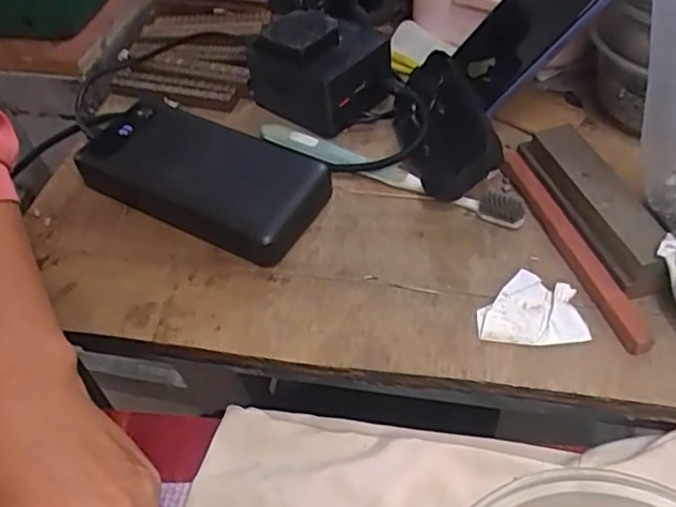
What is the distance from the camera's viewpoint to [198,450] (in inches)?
13.04

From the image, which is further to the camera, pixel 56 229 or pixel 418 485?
pixel 56 229

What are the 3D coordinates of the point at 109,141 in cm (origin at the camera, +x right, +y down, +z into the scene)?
(-15.0, -7.3, 40.4)

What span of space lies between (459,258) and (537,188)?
0.07m

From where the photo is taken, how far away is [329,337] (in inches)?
12.69

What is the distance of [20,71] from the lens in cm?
59.2

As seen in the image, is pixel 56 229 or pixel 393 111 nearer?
pixel 56 229

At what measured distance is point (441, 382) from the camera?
30.8 cm

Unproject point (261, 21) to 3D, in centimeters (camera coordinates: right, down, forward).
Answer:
(-6.4, -19.4, 51.6)

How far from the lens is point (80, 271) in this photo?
361 millimetres

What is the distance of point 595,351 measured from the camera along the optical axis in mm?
309

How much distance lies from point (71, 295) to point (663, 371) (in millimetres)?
318

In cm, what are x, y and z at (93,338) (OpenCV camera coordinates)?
(-13.3, 4.6, 33.6)

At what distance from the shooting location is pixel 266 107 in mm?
451

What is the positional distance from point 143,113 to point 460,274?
0.23 meters

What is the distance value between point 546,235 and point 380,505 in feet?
0.58

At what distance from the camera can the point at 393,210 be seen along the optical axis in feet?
1.25

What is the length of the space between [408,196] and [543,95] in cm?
14.5

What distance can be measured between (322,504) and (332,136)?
9.54 inches

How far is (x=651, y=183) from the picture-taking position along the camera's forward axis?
13.73 inches

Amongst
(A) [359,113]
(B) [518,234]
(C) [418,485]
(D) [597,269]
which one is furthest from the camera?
(A) [359,113]

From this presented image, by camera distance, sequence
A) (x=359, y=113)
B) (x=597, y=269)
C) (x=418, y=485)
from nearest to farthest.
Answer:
(x=418, y=485), (x=597, y=269), (x=359, y=113)

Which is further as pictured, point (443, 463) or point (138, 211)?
point (138, 211)
